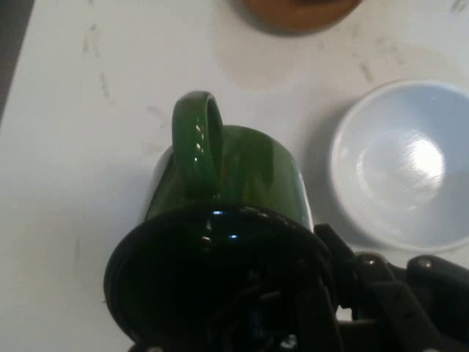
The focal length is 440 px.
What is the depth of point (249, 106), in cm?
44.9
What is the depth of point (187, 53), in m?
0.46
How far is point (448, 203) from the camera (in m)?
0.41
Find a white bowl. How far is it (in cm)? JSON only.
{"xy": [399, 165], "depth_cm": 42.5}
